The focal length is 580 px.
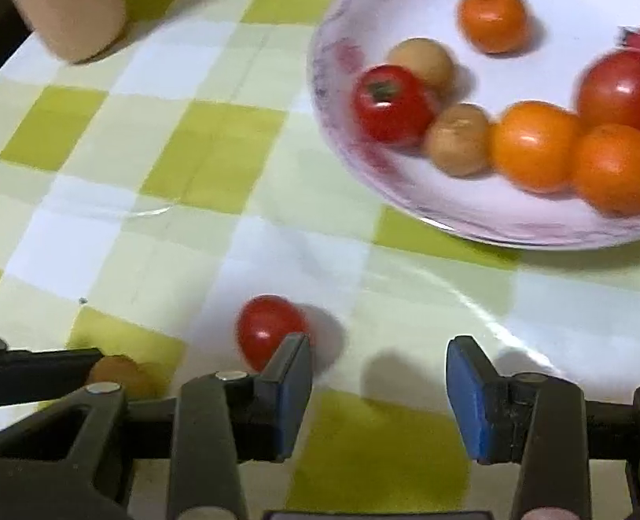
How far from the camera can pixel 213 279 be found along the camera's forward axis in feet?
0.76

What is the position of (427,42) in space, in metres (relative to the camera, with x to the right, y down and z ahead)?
(0.042, -0.087, 0.221)

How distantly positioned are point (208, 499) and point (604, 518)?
138mm

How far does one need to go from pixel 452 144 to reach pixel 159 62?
181 mm

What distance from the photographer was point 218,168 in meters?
0.26

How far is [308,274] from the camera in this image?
222mm

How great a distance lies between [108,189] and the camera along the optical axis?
0.27 m

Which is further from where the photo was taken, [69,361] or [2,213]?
[2,213]

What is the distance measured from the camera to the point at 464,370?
12.5 centimetres

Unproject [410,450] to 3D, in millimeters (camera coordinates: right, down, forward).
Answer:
(28, 63, 184)

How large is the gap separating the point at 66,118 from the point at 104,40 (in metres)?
0.05

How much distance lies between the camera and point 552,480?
6.7 centimetres

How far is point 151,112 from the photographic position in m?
0.28

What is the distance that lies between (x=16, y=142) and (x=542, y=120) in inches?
10.81

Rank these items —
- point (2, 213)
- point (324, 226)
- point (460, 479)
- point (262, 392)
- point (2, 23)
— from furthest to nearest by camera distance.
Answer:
point (2, 23)
point (2, 213)
point (324, 226)
point (460, 479)
point (262, 392)

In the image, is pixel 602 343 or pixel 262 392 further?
pixel 602 343

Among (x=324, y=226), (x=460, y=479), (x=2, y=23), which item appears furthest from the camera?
(x=2, y=23)

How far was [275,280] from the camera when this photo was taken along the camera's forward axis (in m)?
0.22

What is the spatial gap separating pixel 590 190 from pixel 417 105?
0.223 feet

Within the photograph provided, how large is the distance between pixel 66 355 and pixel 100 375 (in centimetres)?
1.4

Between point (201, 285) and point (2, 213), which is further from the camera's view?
point (2, 213)

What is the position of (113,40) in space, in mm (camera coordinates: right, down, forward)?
(-124, -126, 314)

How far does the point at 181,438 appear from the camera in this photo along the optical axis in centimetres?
8.2
